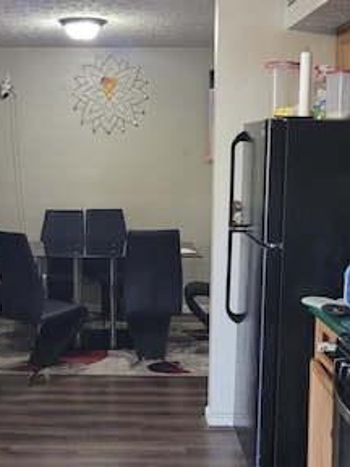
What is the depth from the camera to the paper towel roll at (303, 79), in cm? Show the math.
Edges: (308, 50), (302, 117)
Actual span across the view: about 27.9 cm
Apparent span = sqrt((308 - 302)^2 + (117 - 50)^2) = 67 px
Focal length: about 690 px
Distance from the camera = focal length * actual span / apparent span = 690 * 27.9 / 67 = 287.3 cm
